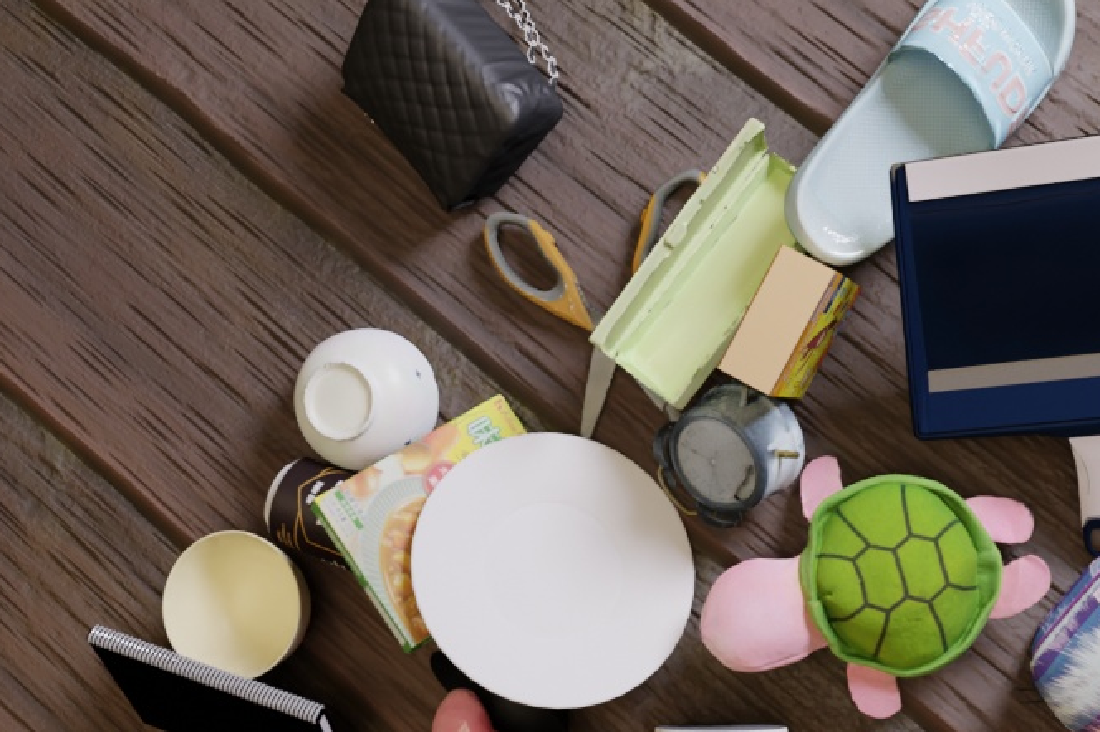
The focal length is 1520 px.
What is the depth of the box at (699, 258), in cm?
105.8
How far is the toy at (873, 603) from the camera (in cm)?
105.4
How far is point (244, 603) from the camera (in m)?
1.175
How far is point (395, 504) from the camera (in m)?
1.115
